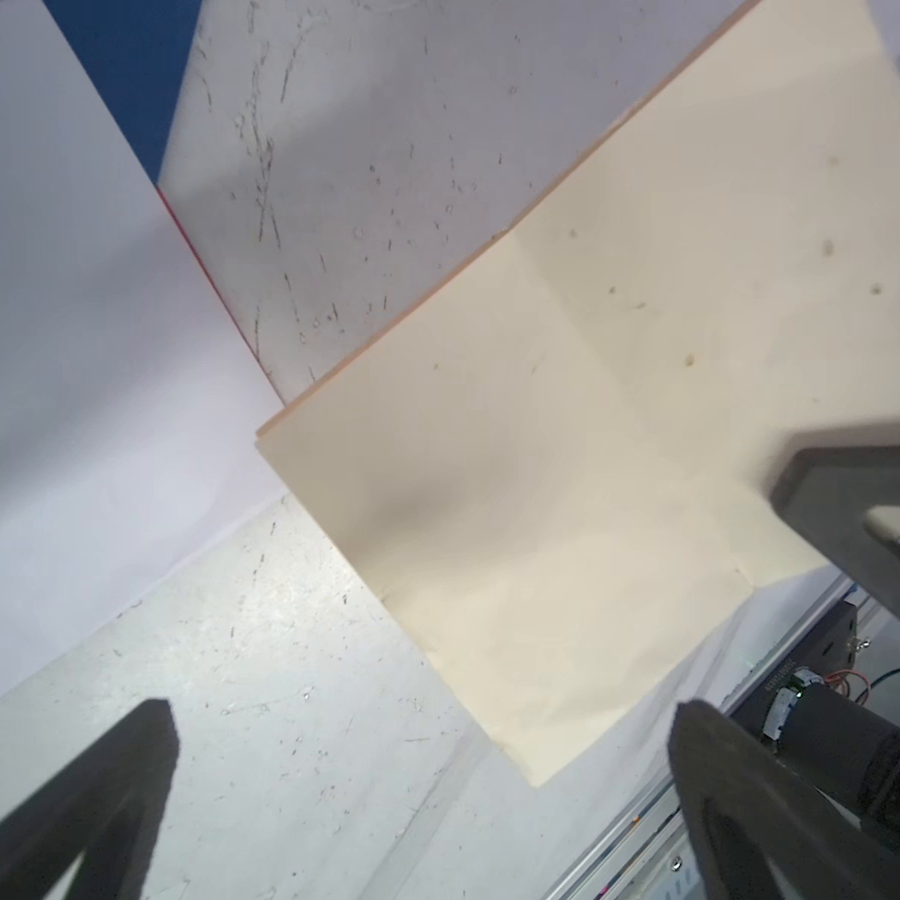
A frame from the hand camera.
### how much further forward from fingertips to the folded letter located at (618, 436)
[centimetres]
4.5 centimetres

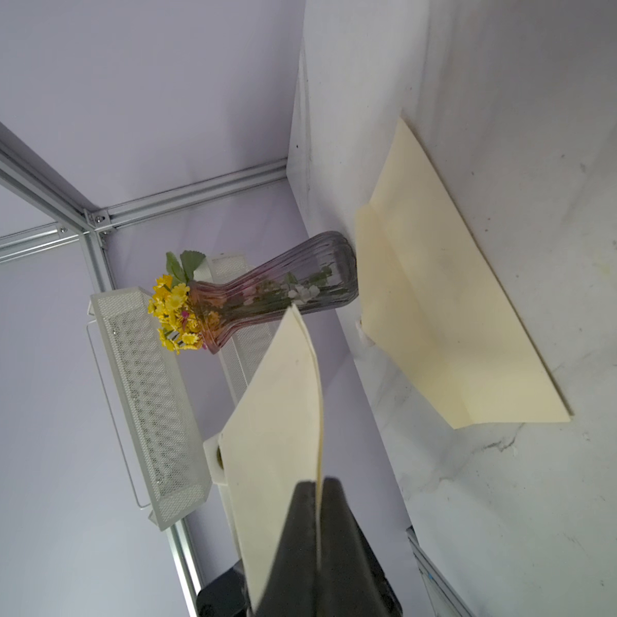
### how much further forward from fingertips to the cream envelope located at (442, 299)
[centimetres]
20.0 centimetres

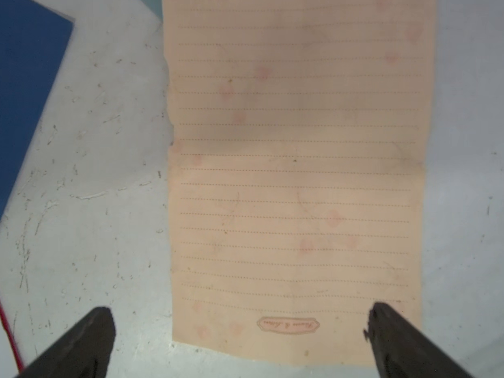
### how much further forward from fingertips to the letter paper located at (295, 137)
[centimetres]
8.1 centimetres

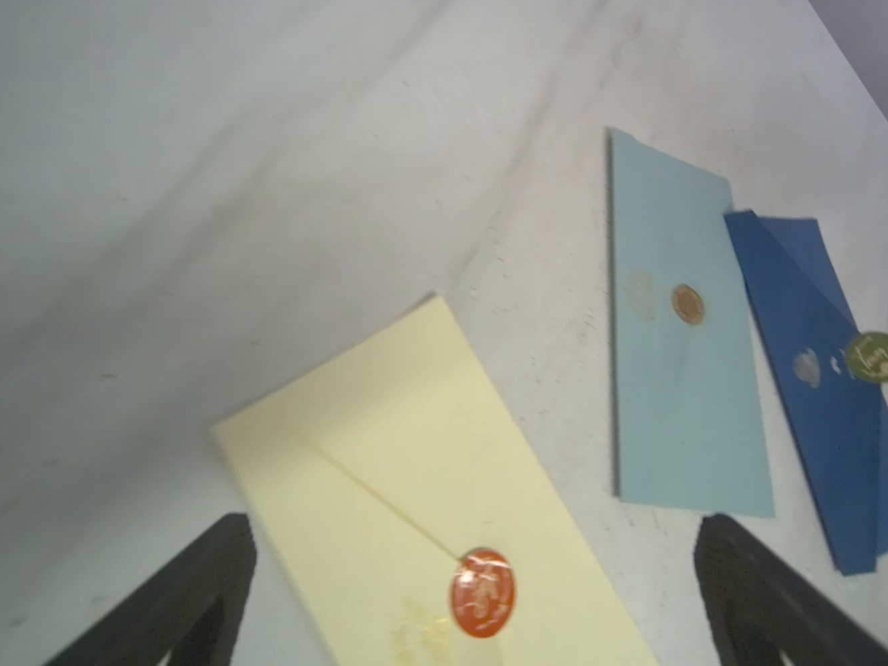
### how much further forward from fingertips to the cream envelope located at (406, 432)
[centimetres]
9.2 centimetres

